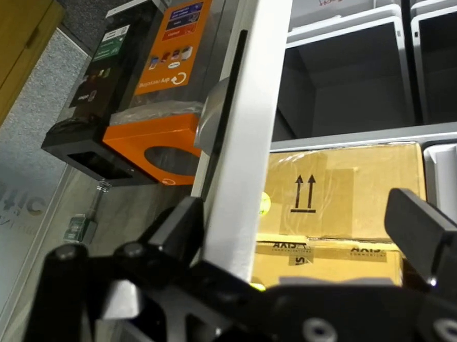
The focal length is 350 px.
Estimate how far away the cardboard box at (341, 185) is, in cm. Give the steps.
Real size: about 18.7 cm
Edges: (341, 148), (341, 239)
Size in pixels = 239 - 148 = 91 px
Depth = focal length * real size / size in pixels = 350 * 18.7 / 91 = 71.9 cm
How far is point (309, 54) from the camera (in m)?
1.398
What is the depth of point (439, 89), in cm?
128.7
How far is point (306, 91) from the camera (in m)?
1.437
